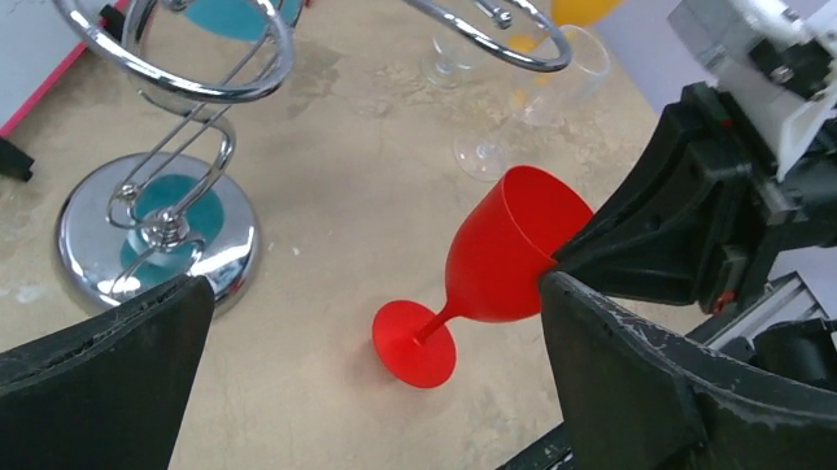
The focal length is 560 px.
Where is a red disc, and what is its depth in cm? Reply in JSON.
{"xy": [419, 361], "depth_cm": 42.1}
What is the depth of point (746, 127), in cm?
23.5
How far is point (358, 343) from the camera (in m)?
0.462
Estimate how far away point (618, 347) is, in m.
0.097
